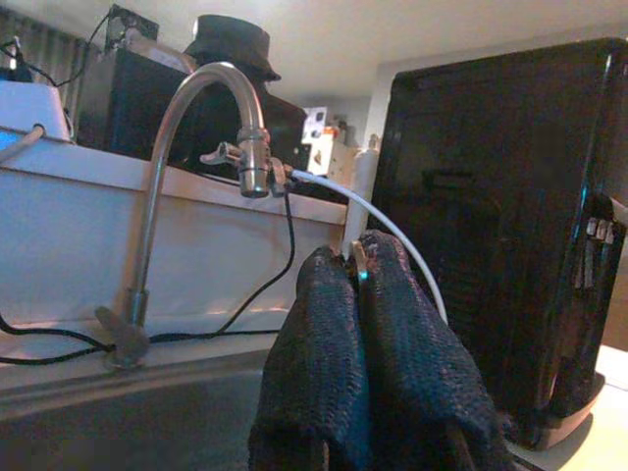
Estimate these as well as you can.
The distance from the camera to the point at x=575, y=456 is 16.5 in.
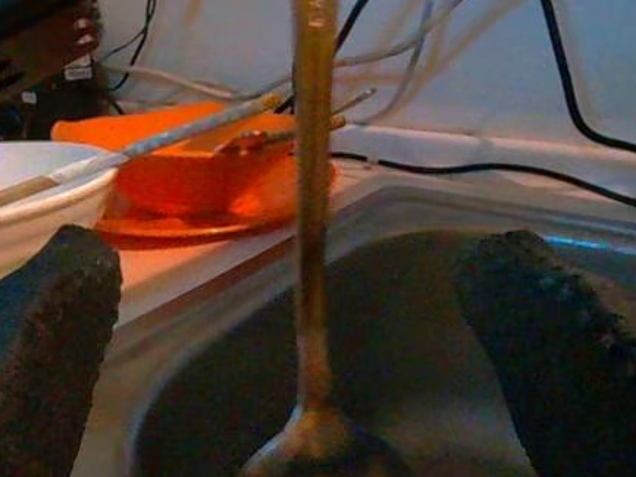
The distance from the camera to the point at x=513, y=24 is 17.8 in.
